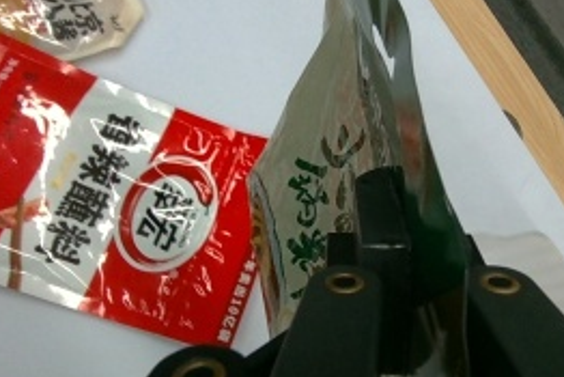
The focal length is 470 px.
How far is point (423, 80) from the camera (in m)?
0.444
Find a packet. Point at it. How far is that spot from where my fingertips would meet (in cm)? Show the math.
Where the fingertips would meet: pixel (389, 203), depth ≈ 11.2 cm
Packet: pixel (78, 201), depth ≈ 31.0 cm
Forward = object depth - fingertip depth = 31.0 - 11.2 = 19.8 cm
Right of the fingertips ≈ -19.1 cm
Down from the fingertips ≈ 1.0 cm
Total distance = √(forward² + right² + down²) = √(19.8² + (-19.1)² + 1.0²) = 27.5 cm
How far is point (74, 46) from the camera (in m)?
0.342
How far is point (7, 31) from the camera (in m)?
0.321
